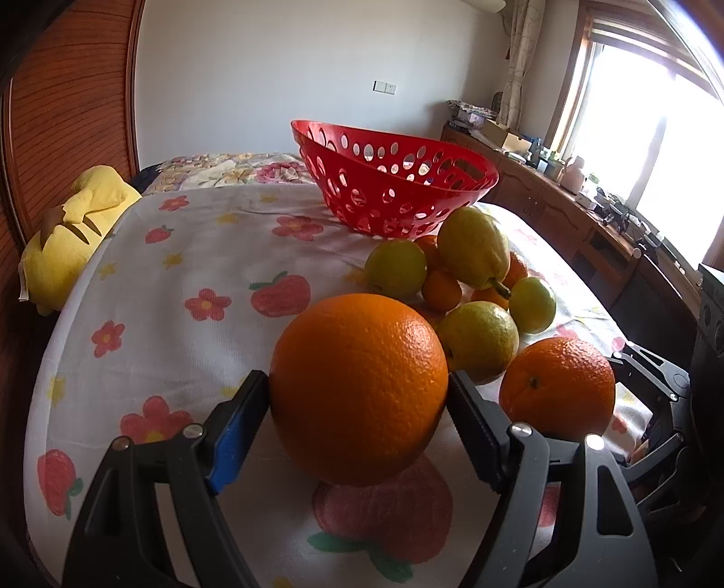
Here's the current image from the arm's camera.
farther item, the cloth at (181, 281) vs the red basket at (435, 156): the red basket
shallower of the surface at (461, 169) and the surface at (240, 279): the surface at (240, 279)
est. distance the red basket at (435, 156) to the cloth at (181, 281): 0.360 metres
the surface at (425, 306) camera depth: 0.230 metres
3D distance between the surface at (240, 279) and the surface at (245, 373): 0.089 metres
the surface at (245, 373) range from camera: 0.157 metres
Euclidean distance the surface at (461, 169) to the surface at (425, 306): 0.231 metres
